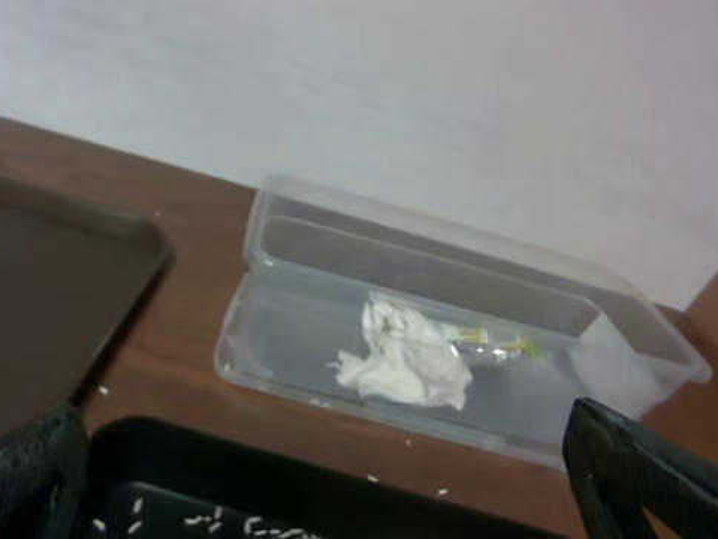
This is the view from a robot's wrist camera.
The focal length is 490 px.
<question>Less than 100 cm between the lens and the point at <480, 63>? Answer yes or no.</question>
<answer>yes</answer>
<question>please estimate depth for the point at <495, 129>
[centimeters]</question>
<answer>It's about 55.9 cm away.</answer>
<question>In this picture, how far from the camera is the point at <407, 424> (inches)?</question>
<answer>13.4 in or so.</answer>
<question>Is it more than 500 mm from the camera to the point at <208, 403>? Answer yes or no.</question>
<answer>no</answer>
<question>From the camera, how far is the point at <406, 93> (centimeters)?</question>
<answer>Around 53.7 cm.</answer>
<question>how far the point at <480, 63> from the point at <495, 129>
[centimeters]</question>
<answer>approx 7.4 cm</answer>
